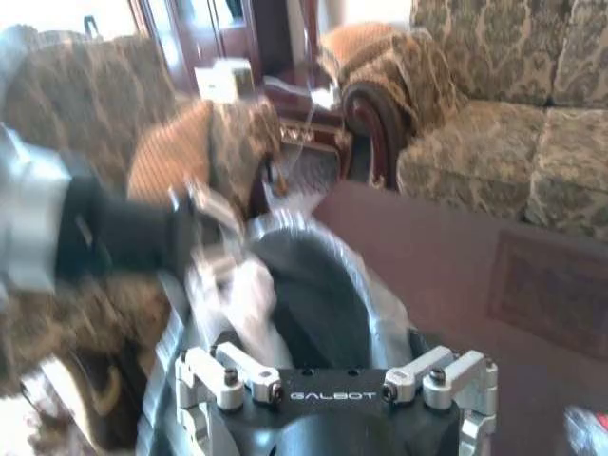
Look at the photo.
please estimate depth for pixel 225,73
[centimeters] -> It's about 221.5 centimeters away.
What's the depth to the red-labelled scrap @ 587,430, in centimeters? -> About 53.7 centimeters.
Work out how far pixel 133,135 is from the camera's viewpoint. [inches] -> It's roughly 60.0 inches from the lens.
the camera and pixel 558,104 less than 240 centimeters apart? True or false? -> true
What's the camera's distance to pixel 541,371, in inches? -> It's 24.5 inches away.
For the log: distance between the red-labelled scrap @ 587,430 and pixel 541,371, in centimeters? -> The distance is about 9.8 centimeters.
